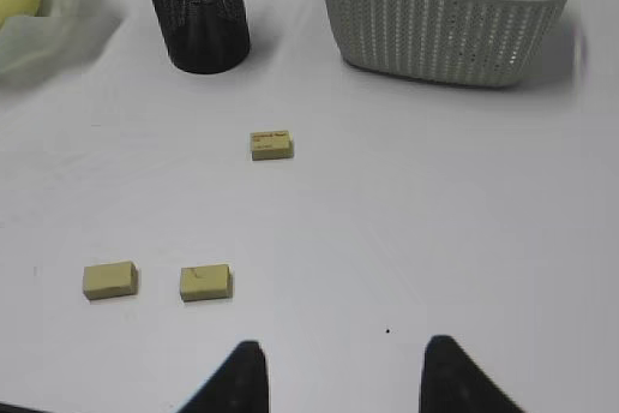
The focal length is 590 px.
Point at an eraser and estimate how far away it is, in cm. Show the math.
Location: (112, 280)
Edge pixels: (108, 263), (112, 297)
Apparent span = sqrt((112 - 108)^2 + (297 - 263)^2) = 34 px
Physical span: about 2.3 cm
Distance = focal length * physical span / apparent span = 590 * 2.3 / 34 = 39.9 cm
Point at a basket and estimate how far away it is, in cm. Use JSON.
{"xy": [446, 34], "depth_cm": 46.6}
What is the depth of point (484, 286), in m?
0.392
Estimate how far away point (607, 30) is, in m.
0.553
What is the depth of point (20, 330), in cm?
37.9
